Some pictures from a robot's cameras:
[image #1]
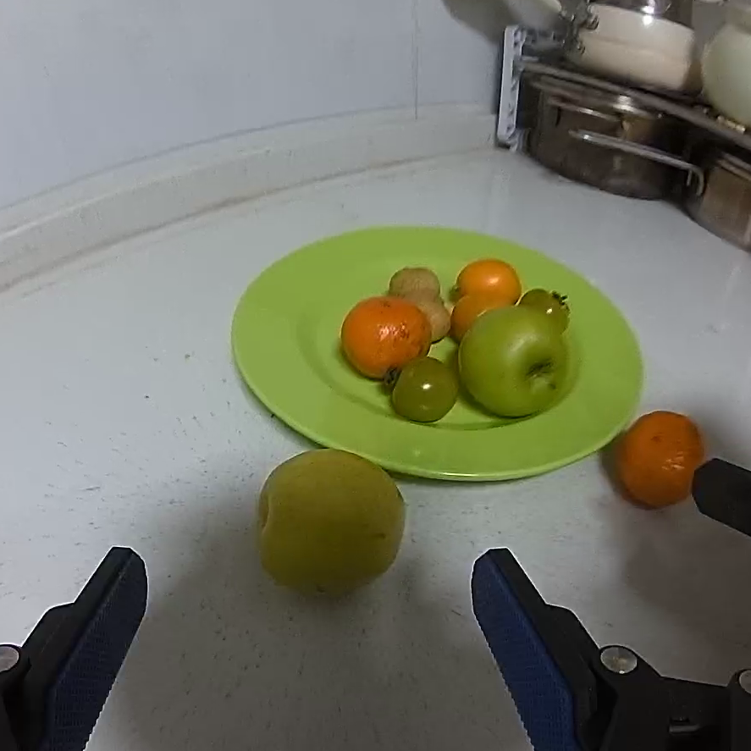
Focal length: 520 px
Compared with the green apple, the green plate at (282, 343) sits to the left in the photo.
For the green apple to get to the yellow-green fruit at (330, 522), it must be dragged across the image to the left.
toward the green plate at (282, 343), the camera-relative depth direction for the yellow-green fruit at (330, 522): farther
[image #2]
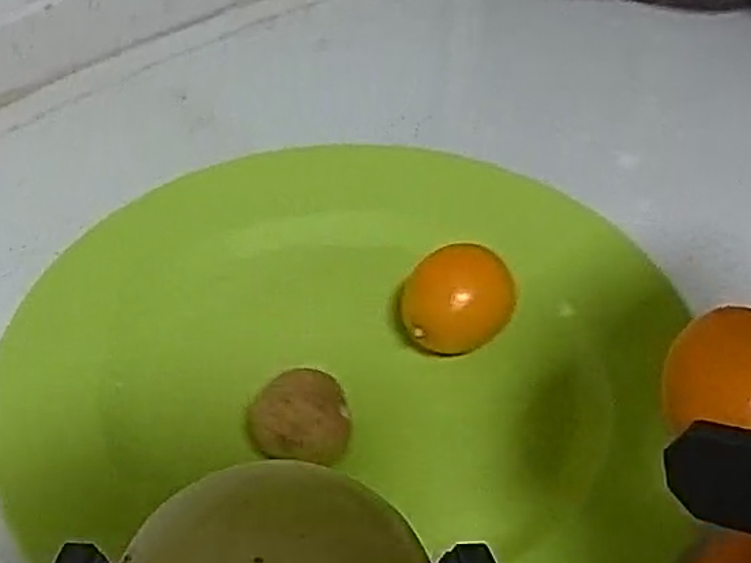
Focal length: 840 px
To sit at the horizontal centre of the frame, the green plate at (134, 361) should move right.
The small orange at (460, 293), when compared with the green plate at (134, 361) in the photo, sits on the right.
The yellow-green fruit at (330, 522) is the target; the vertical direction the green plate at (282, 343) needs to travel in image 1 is down.
